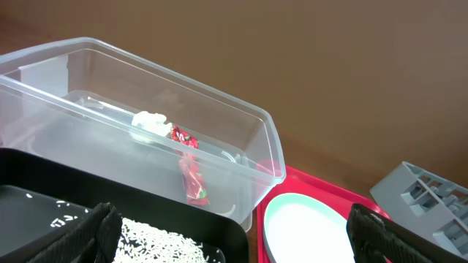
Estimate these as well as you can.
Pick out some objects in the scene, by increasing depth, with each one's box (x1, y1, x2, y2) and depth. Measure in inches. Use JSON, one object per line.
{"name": "black tray", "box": [0, 148, 249, 263], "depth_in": 9.3}
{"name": "red candy wrapper", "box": [170, 126, 209, 206], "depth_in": 10.2}
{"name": "clear plastic container", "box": [0, 38, 286, 223], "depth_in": 11.1}
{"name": "white crumpled item", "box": [129, 111, 173, 143], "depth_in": 13.6}
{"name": "white plate", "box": [264, 194, 354, 263], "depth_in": 13.8}
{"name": "red tray", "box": [257, 167, 390, 263], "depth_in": 18.6}

